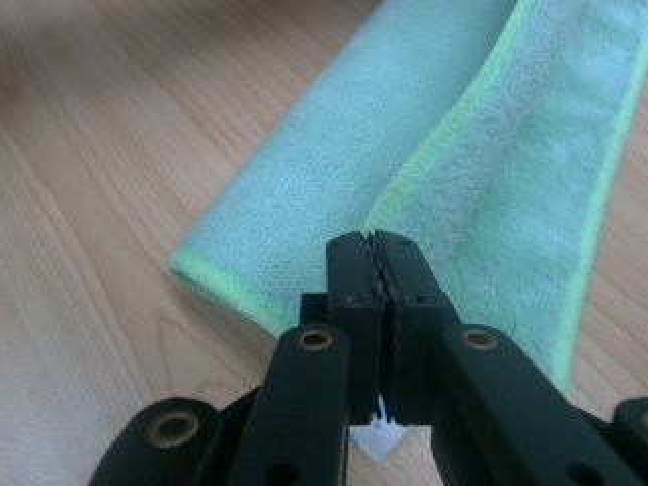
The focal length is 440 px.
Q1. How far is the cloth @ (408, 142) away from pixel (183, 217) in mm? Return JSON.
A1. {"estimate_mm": 98}

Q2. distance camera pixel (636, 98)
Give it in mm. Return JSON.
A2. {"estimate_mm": 197}

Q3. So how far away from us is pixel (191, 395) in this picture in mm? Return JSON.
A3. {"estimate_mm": 145}

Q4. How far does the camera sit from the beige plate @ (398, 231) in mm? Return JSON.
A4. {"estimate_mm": null}

